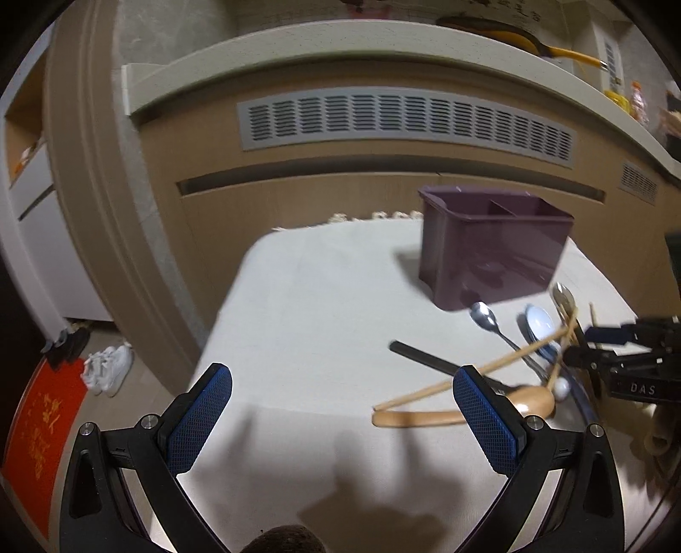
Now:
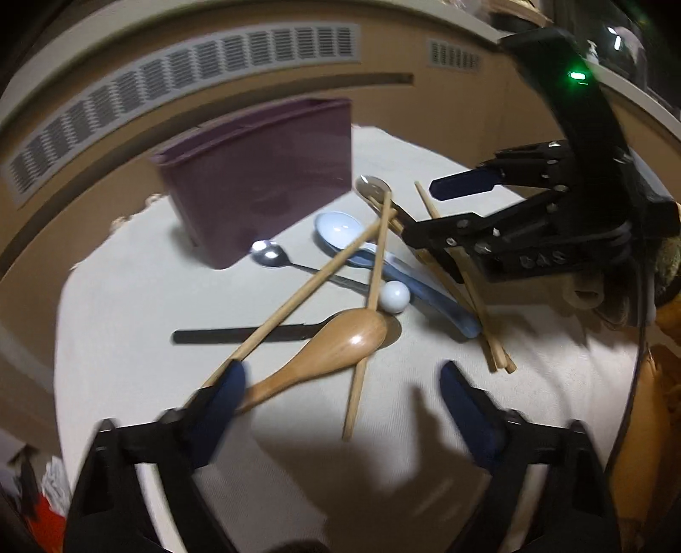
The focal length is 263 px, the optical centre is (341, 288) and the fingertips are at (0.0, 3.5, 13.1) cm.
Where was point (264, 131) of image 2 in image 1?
[523, 224]
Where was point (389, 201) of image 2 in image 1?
[575, 317]
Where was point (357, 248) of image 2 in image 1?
[547, 343]
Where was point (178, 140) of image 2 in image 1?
[438, 186]
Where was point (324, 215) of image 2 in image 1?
[533, 307]
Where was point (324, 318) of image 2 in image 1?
[514, 383]
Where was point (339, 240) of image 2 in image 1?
[538, 332]
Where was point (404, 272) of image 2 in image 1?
[571, 374]
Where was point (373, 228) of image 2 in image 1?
[561, 333]
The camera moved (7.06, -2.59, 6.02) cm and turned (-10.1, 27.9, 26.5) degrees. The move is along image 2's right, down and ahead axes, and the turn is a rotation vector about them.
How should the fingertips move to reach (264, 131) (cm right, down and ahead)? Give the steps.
Match in image 1: (523, 224)
Lens distortion: too large to triangulate
Depth by eye ≈ 16.5 cm
Right of the camera ≈ -5.7 cm
Down from the camera ≈ -11.7 cm
Offset = (right, down, depth) - fingertips = (-5.7, -11.7, 16.5) - (0.0, 3.5, 13.1) = (-5.7, -15.2, 3.4) cm
Would closing now pinch that exact spot? no
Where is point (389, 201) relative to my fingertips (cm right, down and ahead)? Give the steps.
Match in image 1: (575, 317)
Lens distortion: too large to triangulate
Depth by eye ≈ 22.9 cm
Right of the camera ≈ 4.4 cm
Down from the camera ≈ -7.9 cm
Offset = (right, down, depth) - fingertips = (4.4, -7.9, 22.9) - (0.0, 3.5, 13.1) = (4.4, -11.4, 9.8) cm
Would closing now pinch that exact spot? no
